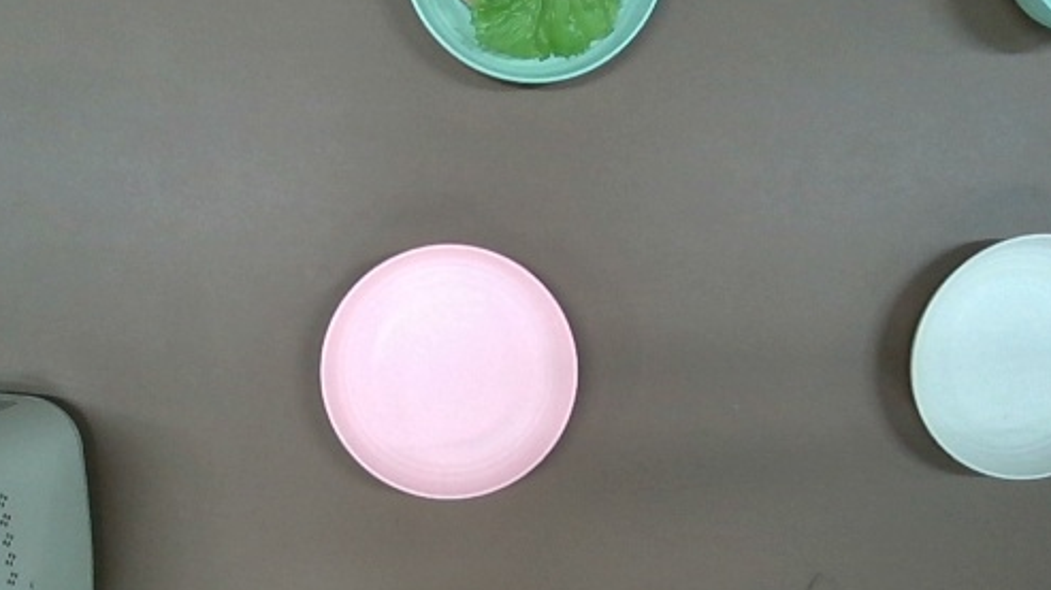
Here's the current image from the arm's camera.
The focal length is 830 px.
Could a parallel gripper set to 0.3m close around the pink plate? (yes/no)
Answer: yes
Camera-to-pink plate range? [metres] Number only.
Answer: 0.666
